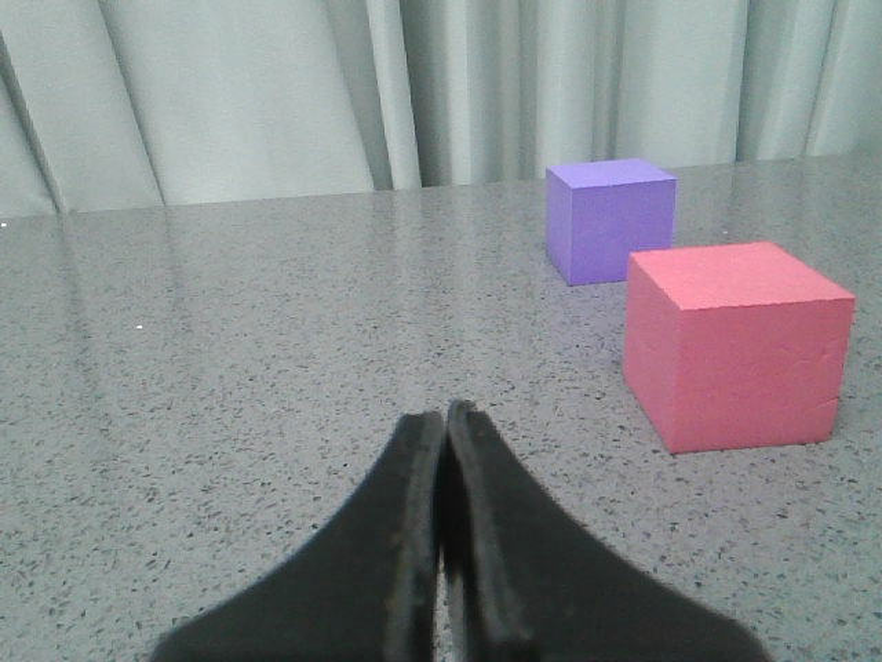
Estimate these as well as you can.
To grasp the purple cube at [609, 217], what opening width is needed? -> 3.1 in.
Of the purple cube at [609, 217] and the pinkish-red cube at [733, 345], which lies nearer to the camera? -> The pinkish-red cube.
